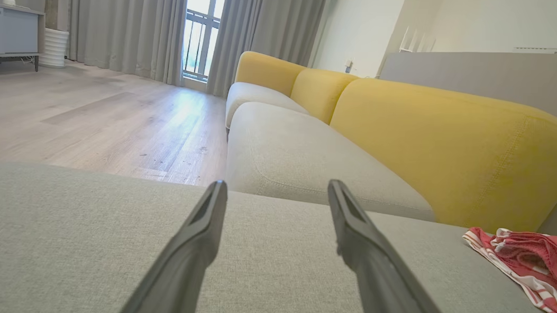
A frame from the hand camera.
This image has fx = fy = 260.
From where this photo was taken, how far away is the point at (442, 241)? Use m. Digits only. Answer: 0.434
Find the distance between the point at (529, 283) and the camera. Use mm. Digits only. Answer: 348
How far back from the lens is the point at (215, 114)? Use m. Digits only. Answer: 2.529
